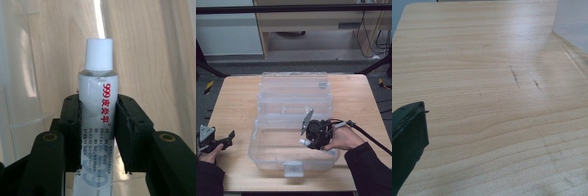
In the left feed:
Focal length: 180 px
Figure out whether the ribbed white cap located at 98,53 or the wooden tabletop located at 138,49 is nearer the camera. Tell me briefly.
That would be the ribbed white cap.
open gripper how much for the ribbed white cap located at 98,53? Use inches. Tell me briefly.
I'd put it at 0.5 in.
Please tell me the depth of the white tube located at 97,110 as seen from the camera. Use inches. Tell me briefly.
3.5 in from the camera.
